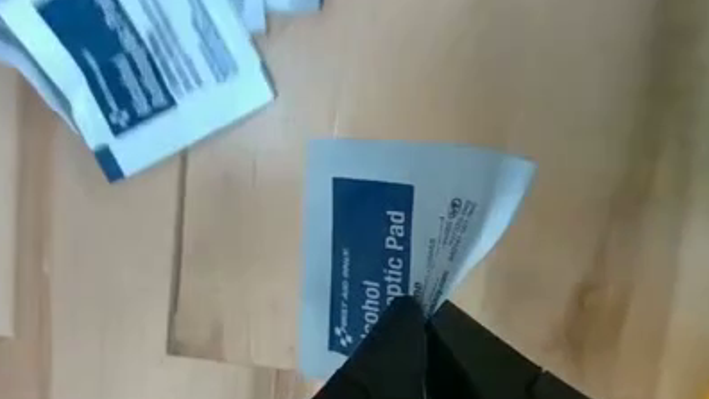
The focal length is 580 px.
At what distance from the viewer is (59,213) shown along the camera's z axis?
0.533ft

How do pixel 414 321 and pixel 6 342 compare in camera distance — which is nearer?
pixel 414 321

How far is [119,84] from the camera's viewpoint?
15.0 centimetres

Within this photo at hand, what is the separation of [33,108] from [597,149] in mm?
152

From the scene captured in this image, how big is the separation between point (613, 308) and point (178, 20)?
0.141 meters

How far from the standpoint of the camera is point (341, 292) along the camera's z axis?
115 millimetres

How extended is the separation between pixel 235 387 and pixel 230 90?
0.276ft

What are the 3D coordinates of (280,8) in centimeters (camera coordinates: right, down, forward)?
(-1.9, -4.8, 15.2)

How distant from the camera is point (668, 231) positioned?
161 mm

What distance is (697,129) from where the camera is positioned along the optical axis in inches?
6.19

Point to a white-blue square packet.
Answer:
[391,260]

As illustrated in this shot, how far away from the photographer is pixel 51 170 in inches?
6.33

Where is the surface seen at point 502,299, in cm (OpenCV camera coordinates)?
(4.2, 2.9, 16.5)

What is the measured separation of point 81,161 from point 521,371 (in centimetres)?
13.2

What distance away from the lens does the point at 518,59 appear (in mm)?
155

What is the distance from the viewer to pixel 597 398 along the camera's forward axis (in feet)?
0.553

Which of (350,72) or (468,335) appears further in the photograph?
(350,72)

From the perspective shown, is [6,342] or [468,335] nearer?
[468,335]
